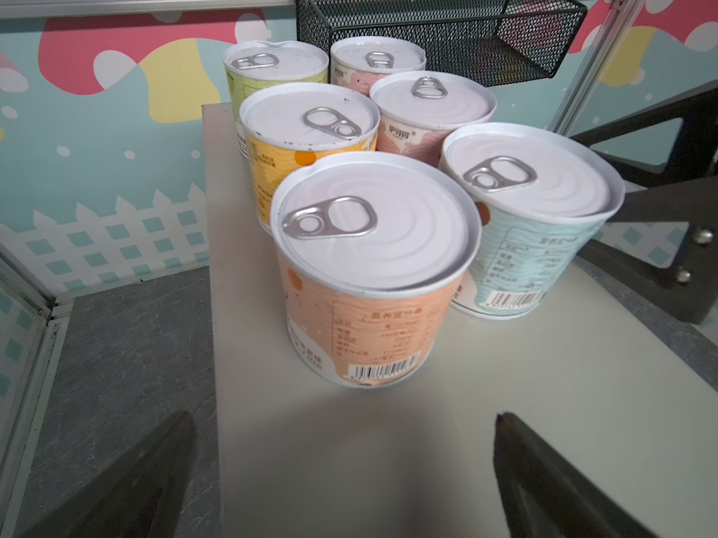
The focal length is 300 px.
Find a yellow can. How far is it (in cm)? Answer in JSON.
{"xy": [304, 122], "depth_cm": 15.7}
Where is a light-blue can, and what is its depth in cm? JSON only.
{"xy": [546, 191], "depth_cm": 12.6}
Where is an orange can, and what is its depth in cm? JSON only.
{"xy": [376, 223], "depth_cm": 10.7}
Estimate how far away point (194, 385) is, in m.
0.47
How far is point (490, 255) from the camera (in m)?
0.13
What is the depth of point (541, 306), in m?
0.16
